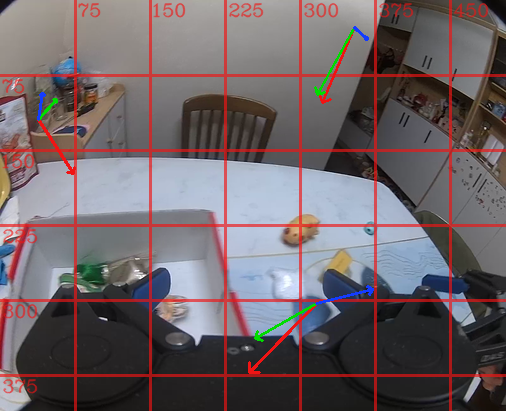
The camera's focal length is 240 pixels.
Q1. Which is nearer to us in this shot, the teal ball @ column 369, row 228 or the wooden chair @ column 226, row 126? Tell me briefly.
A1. The teal ball, it seems.

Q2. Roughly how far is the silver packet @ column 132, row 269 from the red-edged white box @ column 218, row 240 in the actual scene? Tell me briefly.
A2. About 123 mm apart.

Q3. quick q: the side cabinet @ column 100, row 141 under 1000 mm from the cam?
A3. Yes.

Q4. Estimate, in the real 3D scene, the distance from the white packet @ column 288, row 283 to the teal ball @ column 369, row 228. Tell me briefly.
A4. About 285 mm.

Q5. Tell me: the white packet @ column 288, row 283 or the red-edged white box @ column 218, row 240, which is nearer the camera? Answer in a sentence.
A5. The red-edged white box is nearer the lens.

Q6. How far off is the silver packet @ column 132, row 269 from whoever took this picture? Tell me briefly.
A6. Close to 278 mm.

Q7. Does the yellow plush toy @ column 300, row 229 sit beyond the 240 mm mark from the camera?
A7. Yes.

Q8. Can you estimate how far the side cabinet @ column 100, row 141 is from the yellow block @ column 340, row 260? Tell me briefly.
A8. Approximately 771 mm.

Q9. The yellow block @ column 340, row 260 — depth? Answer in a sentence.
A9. The camera is 394 mm from the yellow block @ column 340, row 260.

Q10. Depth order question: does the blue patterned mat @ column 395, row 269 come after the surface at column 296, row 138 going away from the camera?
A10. No.

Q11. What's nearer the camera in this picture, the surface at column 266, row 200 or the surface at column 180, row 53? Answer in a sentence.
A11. The surface at column 266, row 200 is closer to the camera.

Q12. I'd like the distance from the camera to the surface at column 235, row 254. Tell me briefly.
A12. Roughly 398 mm from the viewpoint.

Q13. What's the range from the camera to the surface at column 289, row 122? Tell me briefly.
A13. About 1253 mm.

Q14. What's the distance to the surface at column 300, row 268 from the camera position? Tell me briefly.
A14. Looks like 404 mm.

